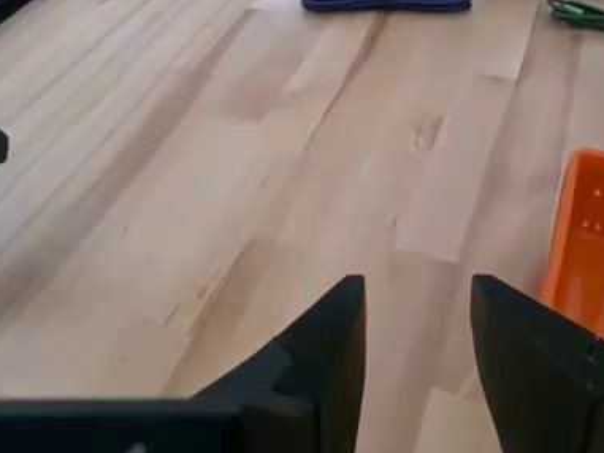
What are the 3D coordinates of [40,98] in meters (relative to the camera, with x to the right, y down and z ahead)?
(-0.229, -0.113, 0.485)

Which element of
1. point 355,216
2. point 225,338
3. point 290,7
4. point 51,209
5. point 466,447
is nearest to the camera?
point 466,447

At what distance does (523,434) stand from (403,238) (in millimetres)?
256

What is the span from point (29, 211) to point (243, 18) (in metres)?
0.268

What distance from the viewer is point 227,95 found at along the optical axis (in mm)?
447

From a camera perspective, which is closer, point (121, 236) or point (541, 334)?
point (541, 334)

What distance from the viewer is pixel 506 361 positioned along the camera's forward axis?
0.264ft

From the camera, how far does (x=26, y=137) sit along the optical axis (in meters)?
0.454

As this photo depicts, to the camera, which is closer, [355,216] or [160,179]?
[355,216]

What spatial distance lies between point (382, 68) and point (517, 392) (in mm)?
396

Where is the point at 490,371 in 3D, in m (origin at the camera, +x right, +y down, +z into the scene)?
(0.034, 0.026, 0.089)

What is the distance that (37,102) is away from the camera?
482 mm

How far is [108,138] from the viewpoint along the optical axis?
436 millimetres

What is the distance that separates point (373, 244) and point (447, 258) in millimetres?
49

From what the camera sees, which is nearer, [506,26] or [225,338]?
[225,338]

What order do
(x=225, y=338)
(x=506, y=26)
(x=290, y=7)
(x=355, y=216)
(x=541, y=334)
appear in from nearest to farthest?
(x=541, y=334) → (x=225, y=338) → (x=355, y=216) → (x=506, y=26) → (x=290, y=7)

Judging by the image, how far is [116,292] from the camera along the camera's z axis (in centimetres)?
34.3

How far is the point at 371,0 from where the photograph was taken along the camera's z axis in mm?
489

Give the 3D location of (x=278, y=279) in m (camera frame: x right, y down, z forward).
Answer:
(-0.014, 0.033, 0.327)

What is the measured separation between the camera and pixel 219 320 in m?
0.317

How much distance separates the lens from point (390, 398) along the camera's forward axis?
27.0cm

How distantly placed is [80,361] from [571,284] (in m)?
0.289

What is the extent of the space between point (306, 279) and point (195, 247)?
0.081m
